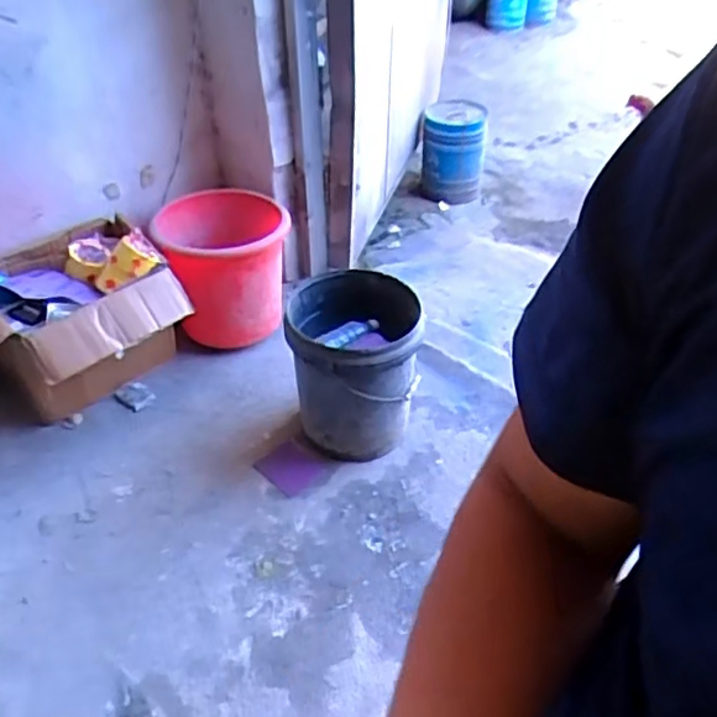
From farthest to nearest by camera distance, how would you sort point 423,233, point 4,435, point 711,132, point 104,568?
point 423,233, point 4,435, point 104,568, point 711,132

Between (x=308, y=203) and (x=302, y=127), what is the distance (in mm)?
226

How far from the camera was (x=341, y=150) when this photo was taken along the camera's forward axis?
2.245 m

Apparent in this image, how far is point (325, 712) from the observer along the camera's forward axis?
127.6cm

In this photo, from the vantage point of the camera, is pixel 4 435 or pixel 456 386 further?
pixel 456 386

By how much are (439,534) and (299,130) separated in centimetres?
117.9

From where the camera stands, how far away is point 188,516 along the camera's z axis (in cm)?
161.9

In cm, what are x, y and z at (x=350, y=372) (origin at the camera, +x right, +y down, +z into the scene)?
(-1.7, 3.1, 151.2)

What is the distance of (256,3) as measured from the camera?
69.74 inches

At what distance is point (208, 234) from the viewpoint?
217.4cm

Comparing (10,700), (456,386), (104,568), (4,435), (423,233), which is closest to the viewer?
(10,700)

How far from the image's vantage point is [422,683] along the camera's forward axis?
12.92 inches

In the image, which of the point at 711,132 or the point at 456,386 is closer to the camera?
the point at 711,132

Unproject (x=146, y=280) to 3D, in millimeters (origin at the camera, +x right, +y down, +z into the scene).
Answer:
(-510, -189, 1683)

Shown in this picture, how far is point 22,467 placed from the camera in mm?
1681

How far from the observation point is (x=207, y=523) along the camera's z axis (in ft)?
5.275

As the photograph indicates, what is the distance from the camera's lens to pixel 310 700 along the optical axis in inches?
51.31

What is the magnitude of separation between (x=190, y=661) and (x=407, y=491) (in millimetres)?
620

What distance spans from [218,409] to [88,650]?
0.673 metres

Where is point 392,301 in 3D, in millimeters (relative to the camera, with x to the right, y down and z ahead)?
(82, -138, 1682)

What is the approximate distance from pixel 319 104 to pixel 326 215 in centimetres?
34.7

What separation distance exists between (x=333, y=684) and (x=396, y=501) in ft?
1.507

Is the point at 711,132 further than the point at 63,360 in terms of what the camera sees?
No
